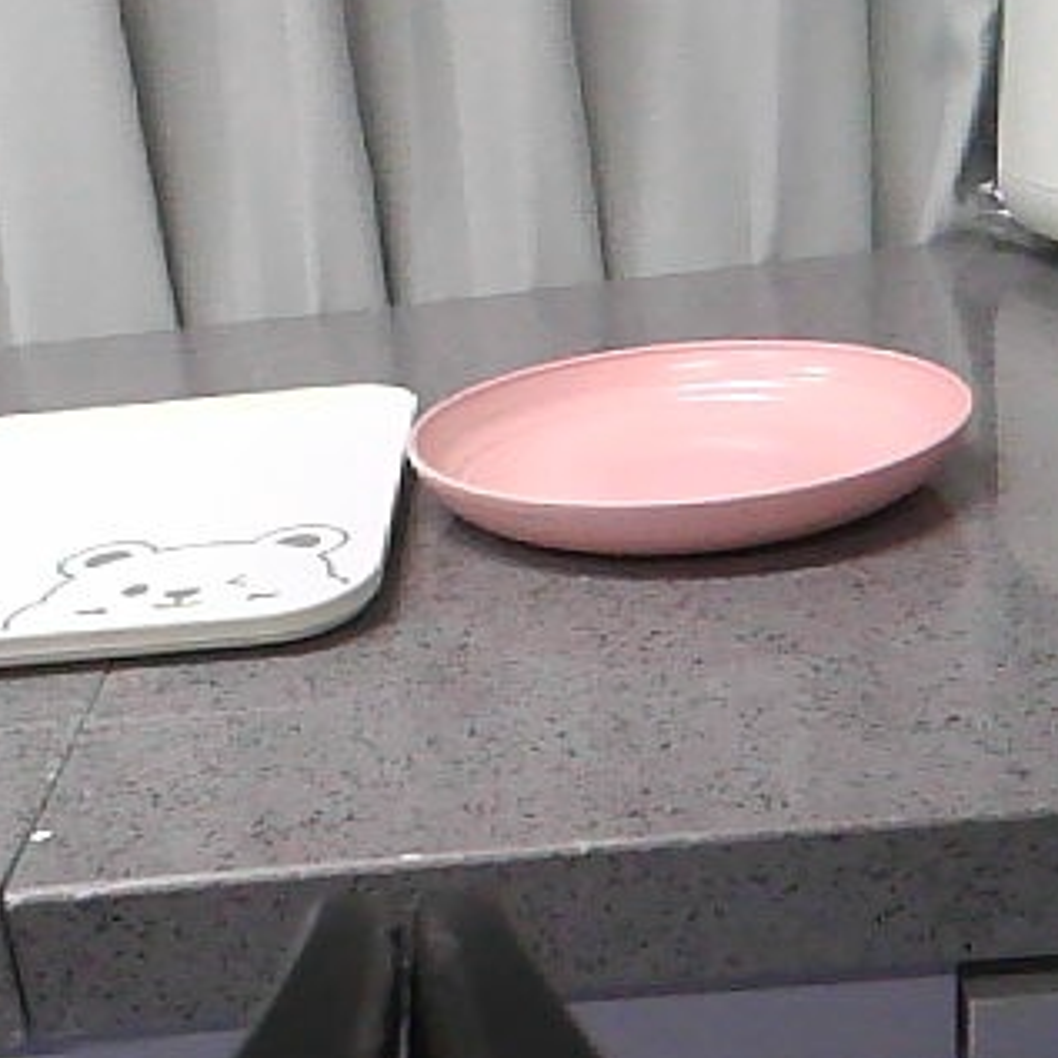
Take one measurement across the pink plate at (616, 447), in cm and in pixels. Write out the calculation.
Physical span ≈ 19.0 cm
Endpoints: (412, 447), (946, 447)
Span in pixels = 946 - 412 = 534 px
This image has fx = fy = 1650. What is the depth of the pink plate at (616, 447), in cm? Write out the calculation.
Distance = focal length · physical span / span in pixels = 1650 · 19.0 / 534 = 58.7 cm
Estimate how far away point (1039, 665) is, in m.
0.437
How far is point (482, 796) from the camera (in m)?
0.408
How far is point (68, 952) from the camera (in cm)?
39.5
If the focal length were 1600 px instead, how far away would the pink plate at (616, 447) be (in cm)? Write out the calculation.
Distance = focal length · physical span / span in pixels = 1600 · 19.0 / 534 = 56.9 cm
